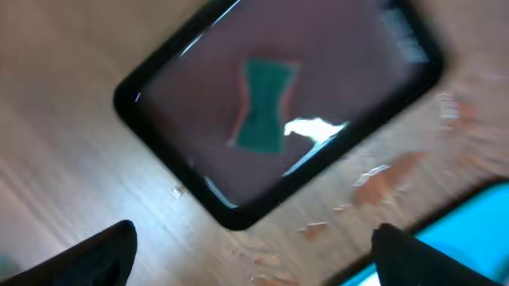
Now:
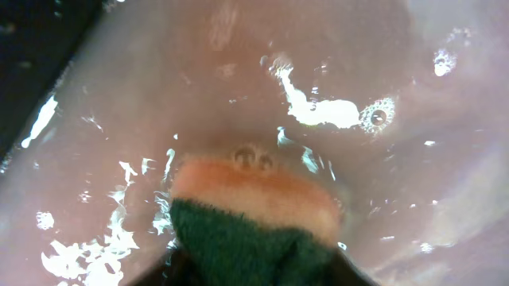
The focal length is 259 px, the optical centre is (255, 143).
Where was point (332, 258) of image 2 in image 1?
on the gripper
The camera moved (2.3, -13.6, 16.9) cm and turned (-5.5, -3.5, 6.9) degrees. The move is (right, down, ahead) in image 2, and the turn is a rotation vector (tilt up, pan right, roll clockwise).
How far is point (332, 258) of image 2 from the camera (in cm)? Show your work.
Same point in image 1: it moves with the camera, so can't triangulate
Depth: about 6.6 cm
